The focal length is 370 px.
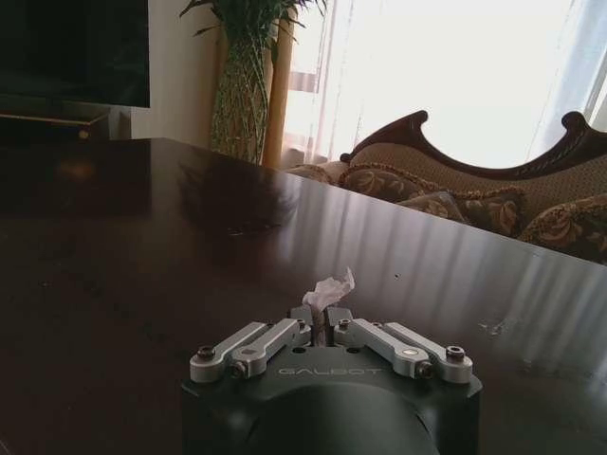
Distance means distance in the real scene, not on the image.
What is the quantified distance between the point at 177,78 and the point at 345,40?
1147 millimetres

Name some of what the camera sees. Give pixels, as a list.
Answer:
- dark tabletop (143, 238)

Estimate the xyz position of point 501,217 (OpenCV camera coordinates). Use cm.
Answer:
(71.5, -4.2, 130.8)

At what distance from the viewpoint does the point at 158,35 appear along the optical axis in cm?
229.8

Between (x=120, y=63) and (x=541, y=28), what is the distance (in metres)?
2.139

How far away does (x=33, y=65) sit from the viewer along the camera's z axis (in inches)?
73.20

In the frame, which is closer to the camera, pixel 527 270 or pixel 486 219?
pixel 527 270

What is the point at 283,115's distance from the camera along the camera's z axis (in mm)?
2591

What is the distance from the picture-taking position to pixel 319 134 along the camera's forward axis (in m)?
2.561

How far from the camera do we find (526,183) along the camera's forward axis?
143.5 cm

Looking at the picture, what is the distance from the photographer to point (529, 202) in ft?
4.298

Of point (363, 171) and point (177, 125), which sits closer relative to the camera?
point (363, 171)

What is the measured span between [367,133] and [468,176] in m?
0.953

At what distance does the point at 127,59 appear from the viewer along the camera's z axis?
6.527ft

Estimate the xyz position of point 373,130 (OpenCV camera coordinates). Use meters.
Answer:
(0.458, -0.621, 2.317)

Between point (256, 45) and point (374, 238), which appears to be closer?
point (374, 238)

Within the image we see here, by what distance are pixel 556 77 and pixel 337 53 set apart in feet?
4.008

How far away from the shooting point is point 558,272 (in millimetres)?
357
